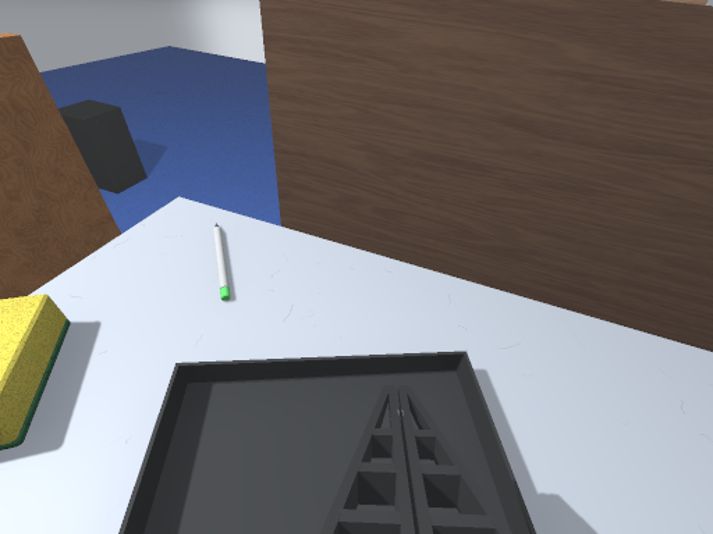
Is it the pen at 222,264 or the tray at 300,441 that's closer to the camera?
tray
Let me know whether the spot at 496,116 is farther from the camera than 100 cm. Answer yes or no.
No.
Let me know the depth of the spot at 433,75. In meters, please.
0.493
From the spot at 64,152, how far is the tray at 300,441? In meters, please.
0.522
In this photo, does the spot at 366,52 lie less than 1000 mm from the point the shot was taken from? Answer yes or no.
Yes.
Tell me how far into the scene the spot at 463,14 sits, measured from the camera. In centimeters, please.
43.7
